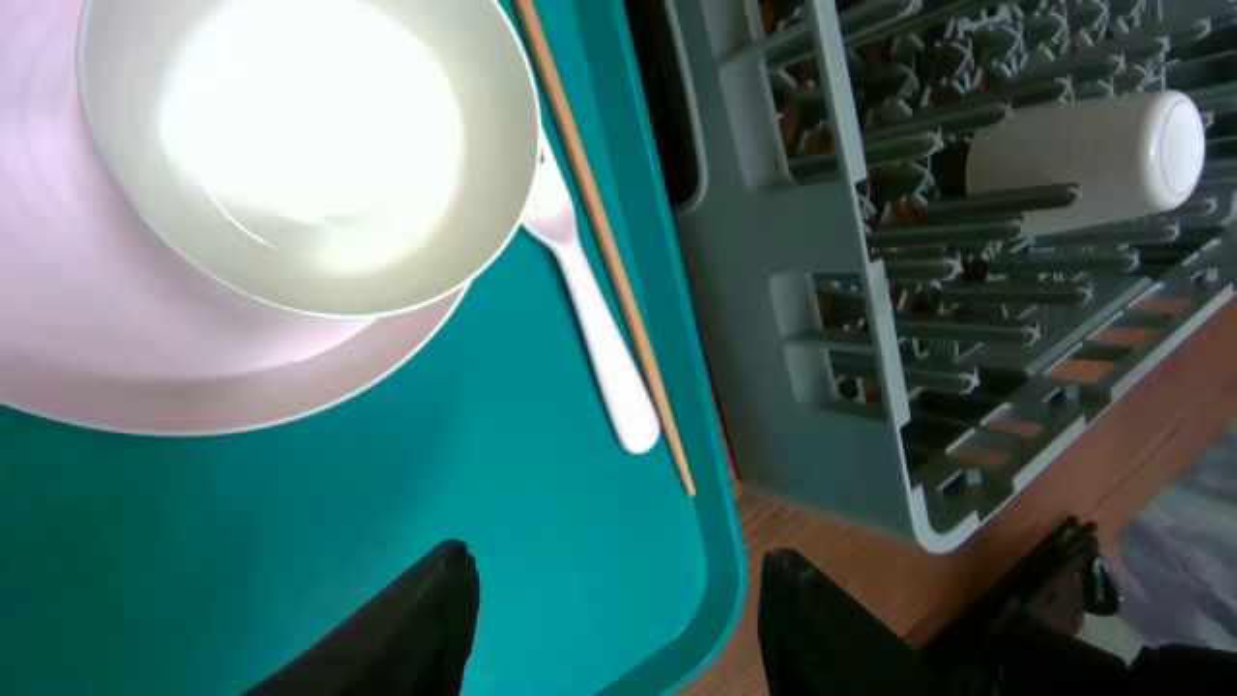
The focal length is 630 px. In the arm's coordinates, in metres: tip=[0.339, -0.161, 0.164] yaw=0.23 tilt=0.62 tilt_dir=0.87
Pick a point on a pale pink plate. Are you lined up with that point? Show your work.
Pale pink plate: at (147, 354)
Spot straight below the gripper: (397, 398)
Gap right in the picture ≈ -0.077 m
Gap up in the picture ≈ 0.021 m
Picture right, in the arm's axes = (cos(yaw), sin(yaw)) = (cos(0.23), sin(0.23)) = (0.974, 0.228)
Picture up, in the arm's axes = (-sin(yaw), cos(yaw)) = (-0.228, 0.974)
Move = gap right × picture right + gap up × picture up = -0.077 × (0.974, 0.228) + 0.021 × (-0.228, 0.974) = (-0.080, 0.003) m
Goal = tip + move = (0.339, -0.161) + (-0.080, 0.003) = (0.259, -0.158) m
Distance to move = √((-0.080)² + 0.003²) = 0.080 m
Lined up (within 0.02 m)? 0.080 ≥ 0.02, so no
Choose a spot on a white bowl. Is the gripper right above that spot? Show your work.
White bowl: at (316, 126)
Spot straight below the gripper: (397, 398)
Gap right in the picture ≈ -0.025 m
Gap up in the picture ≈ 0.097 m
Picture right, in the arm's axes = (cos(yaw), sin(yaw)) = (cos(0.23), sin(0.23)) = (0.974, 0.228)
Picture up, in the arm's axes = (-sin(yaw), cos(yaw)) = (-0.228, 0.974)
Move = gap right × picture right + gap up × picture up = -0.025 × (0.974, 0.228) + 0.097 × (-0.228, 0.974) = (-0.046, 0.089) m
Goal = tip + move = (0.339, -0.161) + (-0.046, 0.089) = (0.293, -0.072) m
Distance to move = √((-0.046)² + 0.089²) = 0.100 m
Lined up (within 0.02 m)? 0.100 ≥ 0.02, so no
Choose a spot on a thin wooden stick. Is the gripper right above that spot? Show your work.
Thin wooden stick: at (638, 327)
Spot straight below the gripper: (397, 398)
Gap right in the picture ≈ 0.105 m
Gap up in the picture ≈ 0.025 m
Picture right, in the arm's axes = (cos(yaw), sin(yaw)) = (cos(0.23), sin(0.23)) = (0.974, 0.228)
Picture up, in the arm's axes = (-sin(yaw), cos(yaw)) = (-0.228, 0.974)
Move = gap right × picture right + gap up × picture up = 0.105 × (0.974, 0.228) + 0.025 × (-0.228, 0.974) = (0.097, 0.048) m
Goal = tip + move = (0.339, -0.161) + (0.097, 0.048) = (0.436, -0.113) m
Distance to move = √(0.097² + 0.048²) = 0.108 m
Lined up (within 0.02 m)? 0.108 ≥ 0.02, so no
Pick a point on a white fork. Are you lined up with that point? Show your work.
White fork: at (551, 209)
Spot straight below the gripper: (397, 398)
Gap right in the picture ≈ 0.061 m
Gap up in the picture ≈ 0.074 m
Picture right, in the arm's axes = (cos(yaw), sin(yaw)) = (cos(0.23), sin(0.23)) = (0.974, 0.228)
Picture up, in the arm's axes = (-sin(yaw), cos(yaw)) = (-0.228, 0.974)
Move = gap right × picture right + gap up × picture up = 0.061 × (0.974, 0.228) + 0.074 × (-0.228, 0.974) = (0.043, 0.086) m
Goal = tip + move = (0.339, -0.161) + (0.043, 0.086) = (0.382, -0.075) m
Distance to move = √(0.043² + 0.086²) = 0.096 m
Lined up (within 0.02 m)? 0.096 ≥ 0.02, so no
